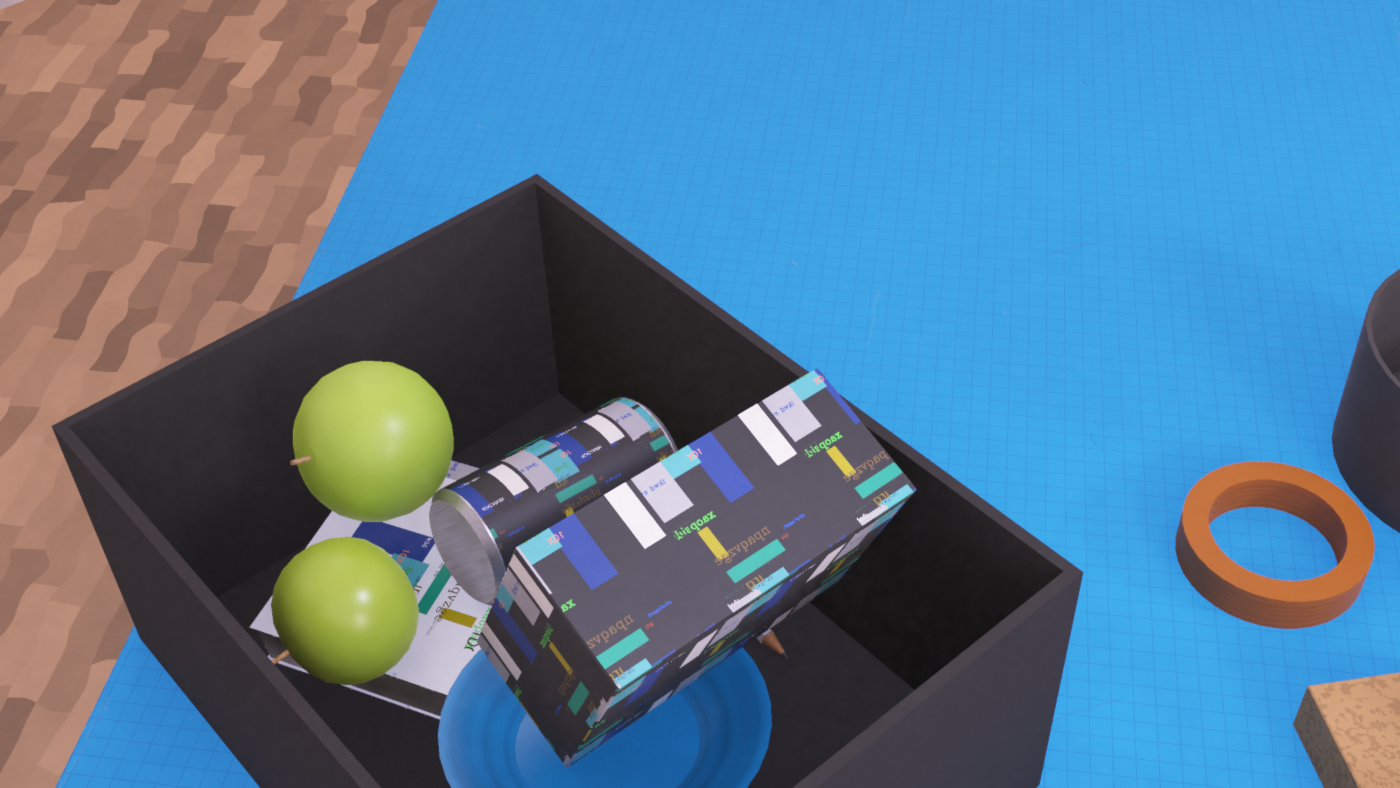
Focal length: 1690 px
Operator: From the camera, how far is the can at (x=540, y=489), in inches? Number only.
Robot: 33.3
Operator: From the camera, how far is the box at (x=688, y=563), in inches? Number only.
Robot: 28.1
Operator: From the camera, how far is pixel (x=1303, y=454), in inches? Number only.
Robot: 40.5
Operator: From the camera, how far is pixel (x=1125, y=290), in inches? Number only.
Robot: 45.0
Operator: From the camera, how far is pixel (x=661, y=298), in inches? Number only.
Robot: 36.0
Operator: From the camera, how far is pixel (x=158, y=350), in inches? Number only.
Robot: 85.4
